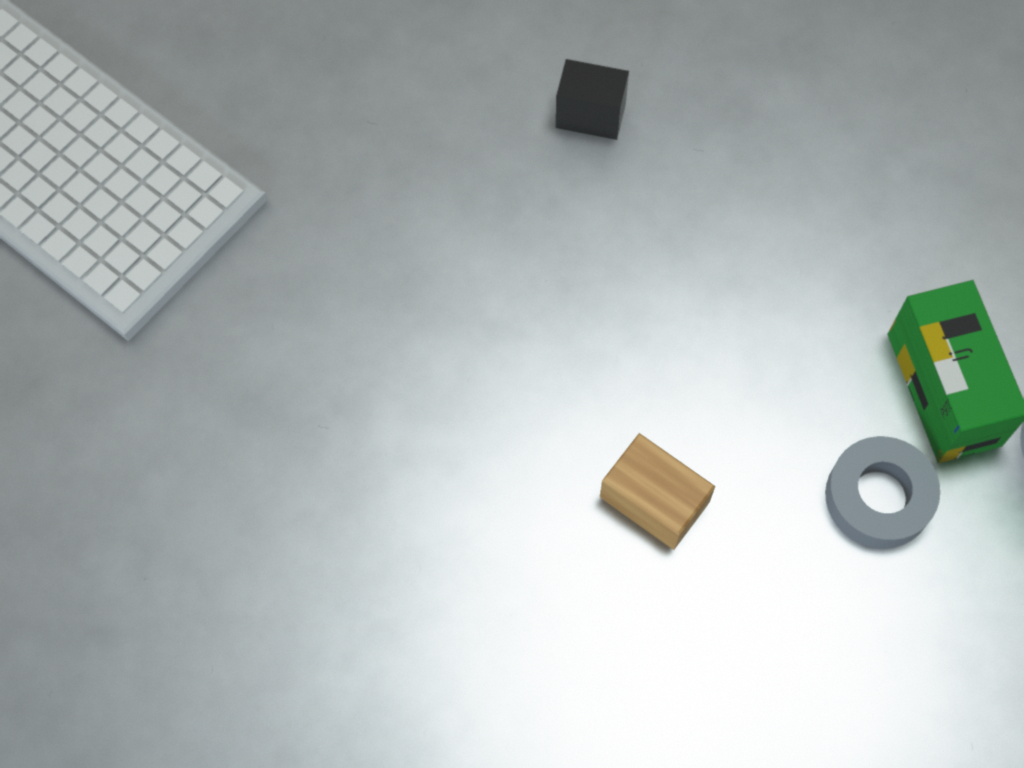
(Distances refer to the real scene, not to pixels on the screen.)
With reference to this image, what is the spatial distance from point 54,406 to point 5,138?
0.189m

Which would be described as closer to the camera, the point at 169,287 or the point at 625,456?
the point at 625,456

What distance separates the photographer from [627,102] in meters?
1.027

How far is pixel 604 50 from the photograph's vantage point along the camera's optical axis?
104.3 cm

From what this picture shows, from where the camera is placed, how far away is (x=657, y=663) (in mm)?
885

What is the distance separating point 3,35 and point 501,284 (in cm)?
38.3

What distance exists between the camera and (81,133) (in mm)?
1006

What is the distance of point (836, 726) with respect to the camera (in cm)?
87.0

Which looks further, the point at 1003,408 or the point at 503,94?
the point at 503,94

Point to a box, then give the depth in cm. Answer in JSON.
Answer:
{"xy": [956, 371], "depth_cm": 88.9}

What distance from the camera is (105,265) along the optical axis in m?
0.970

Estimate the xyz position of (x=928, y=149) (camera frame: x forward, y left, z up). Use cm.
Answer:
(101.0, -27.6, 15.5)

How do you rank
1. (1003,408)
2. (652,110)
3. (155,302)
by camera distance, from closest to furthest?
(1003,408)
(155,302)
(652,110)

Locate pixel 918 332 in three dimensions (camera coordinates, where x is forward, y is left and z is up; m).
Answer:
(0.905, -0.241, 0.031)

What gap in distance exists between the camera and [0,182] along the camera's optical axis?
3.260 ft

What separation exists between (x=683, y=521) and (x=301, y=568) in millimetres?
228

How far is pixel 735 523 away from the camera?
0.916m

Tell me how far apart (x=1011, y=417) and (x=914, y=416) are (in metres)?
0.073
